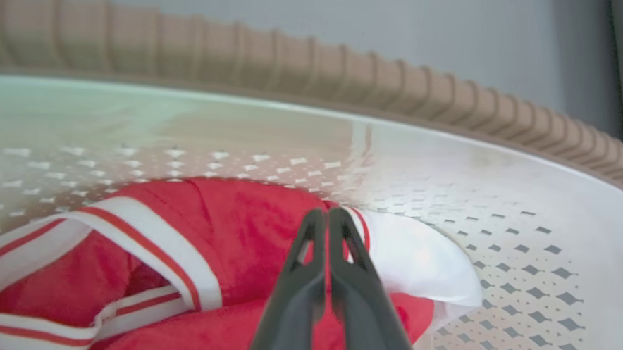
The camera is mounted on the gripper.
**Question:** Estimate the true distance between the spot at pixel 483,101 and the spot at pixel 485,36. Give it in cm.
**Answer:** 27.3

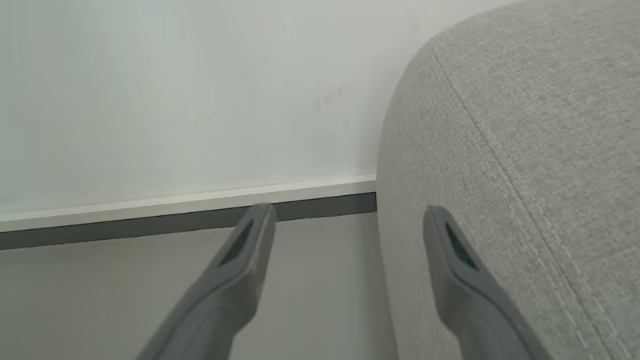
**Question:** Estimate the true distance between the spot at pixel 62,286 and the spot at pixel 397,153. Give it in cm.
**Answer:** 53.5

